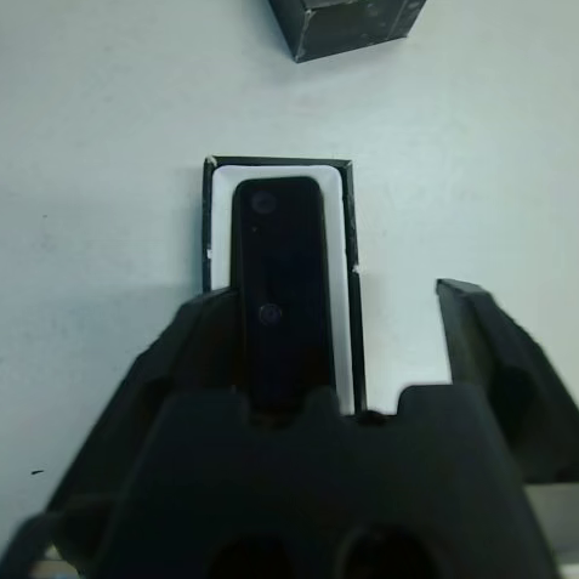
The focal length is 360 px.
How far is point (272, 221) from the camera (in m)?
0.120
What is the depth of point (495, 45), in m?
0.169
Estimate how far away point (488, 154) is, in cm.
16.4
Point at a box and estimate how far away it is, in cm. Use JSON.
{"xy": [321, 26], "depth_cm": 13.2}
